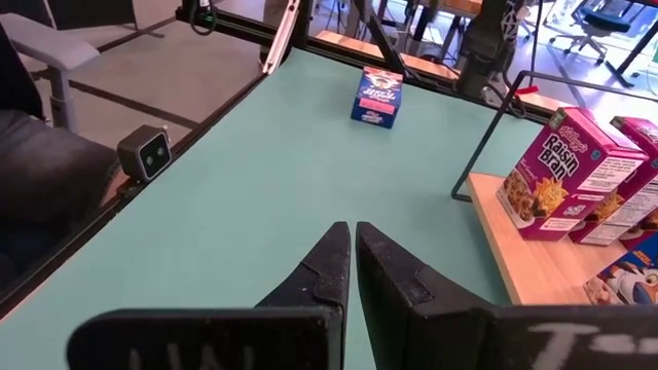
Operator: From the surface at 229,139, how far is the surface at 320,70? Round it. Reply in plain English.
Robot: I'd say 29 cm.
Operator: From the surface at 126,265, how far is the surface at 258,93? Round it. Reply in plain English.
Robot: I'd say 35 cm.
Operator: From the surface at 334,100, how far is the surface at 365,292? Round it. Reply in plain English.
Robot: I'd say 53 cm.
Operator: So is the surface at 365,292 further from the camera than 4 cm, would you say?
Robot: Yes
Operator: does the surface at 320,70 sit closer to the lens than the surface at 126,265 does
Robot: No
